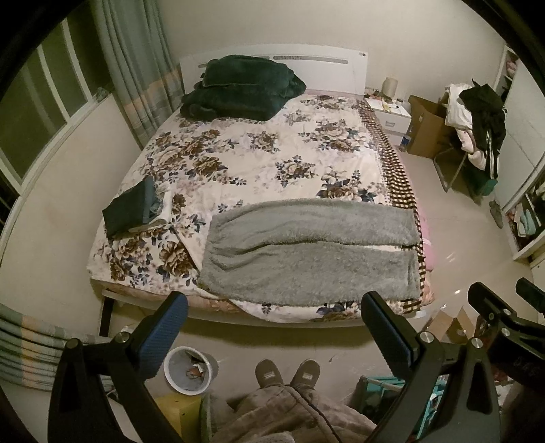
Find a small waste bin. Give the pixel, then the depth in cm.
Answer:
(189,370), 96.0 cm

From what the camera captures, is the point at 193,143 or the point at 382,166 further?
the point at 193,143

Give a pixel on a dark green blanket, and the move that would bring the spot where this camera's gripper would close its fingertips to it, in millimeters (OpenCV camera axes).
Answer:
(238,89), offset (-260, -1100, 1154)

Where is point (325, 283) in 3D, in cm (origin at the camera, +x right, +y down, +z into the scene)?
(19.9, 20.0, 77.0)

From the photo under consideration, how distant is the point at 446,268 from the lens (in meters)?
1.205

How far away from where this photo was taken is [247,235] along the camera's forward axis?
86.4 cm

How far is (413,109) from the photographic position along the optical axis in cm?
154.6

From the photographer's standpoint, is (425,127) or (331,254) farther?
(425,127)

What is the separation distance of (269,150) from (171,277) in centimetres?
85.2

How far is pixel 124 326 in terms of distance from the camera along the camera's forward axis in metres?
1.087

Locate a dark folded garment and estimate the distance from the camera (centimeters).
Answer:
(131, 208), 84.7 centimeters

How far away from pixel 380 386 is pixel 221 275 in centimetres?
99.3

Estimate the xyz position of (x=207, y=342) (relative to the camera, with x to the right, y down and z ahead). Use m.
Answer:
(-0.403, 0.679, 1.096)

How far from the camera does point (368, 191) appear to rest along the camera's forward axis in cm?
94.4

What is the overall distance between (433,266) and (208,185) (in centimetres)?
122.0

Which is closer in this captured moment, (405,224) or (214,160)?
(405,224)

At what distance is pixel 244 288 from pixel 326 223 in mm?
433

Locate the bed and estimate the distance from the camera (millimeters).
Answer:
(218, 312), 782 millimeters

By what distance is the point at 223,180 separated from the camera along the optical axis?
40.64 inches

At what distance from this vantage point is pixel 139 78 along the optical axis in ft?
3.520

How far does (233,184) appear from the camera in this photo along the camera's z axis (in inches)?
39.88
